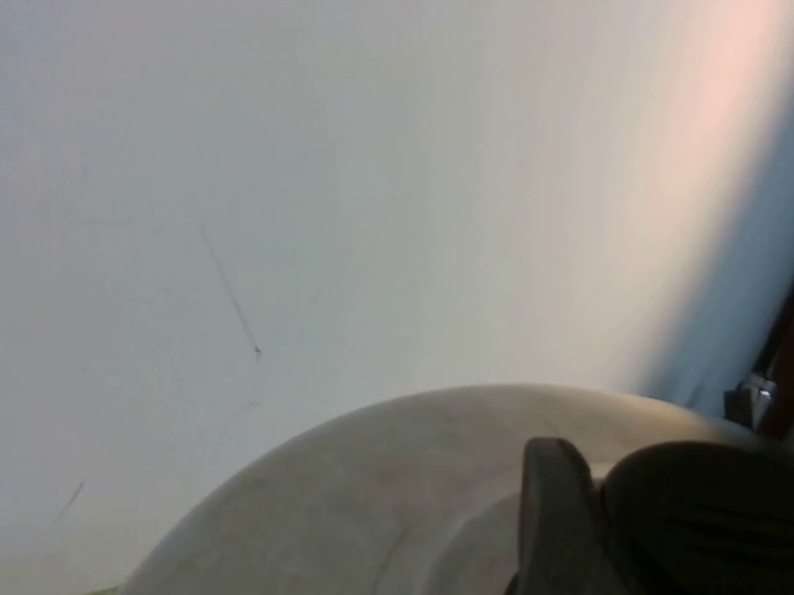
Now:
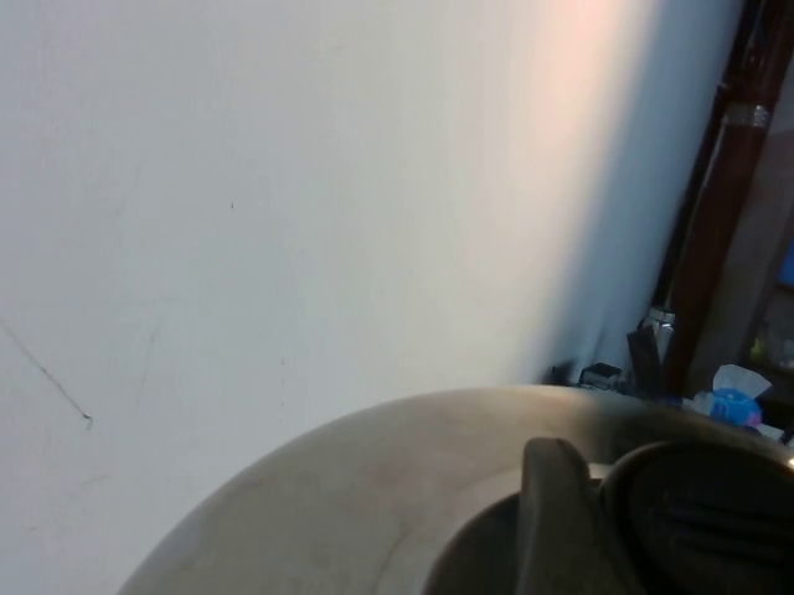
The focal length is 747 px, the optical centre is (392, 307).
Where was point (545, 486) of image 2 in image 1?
on the gripper
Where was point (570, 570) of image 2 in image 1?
on the gripper
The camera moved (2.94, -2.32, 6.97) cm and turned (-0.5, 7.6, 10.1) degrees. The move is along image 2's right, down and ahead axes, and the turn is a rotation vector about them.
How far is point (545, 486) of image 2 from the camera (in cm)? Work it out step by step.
Same point in image 1: it moves with the camera, so can't triangulate
Depth ≈ 9.4 cm
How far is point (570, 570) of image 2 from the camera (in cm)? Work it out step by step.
Same point in image 1: it moves with the camera, so can't triangulate
Depth ≈ 7.5 cm
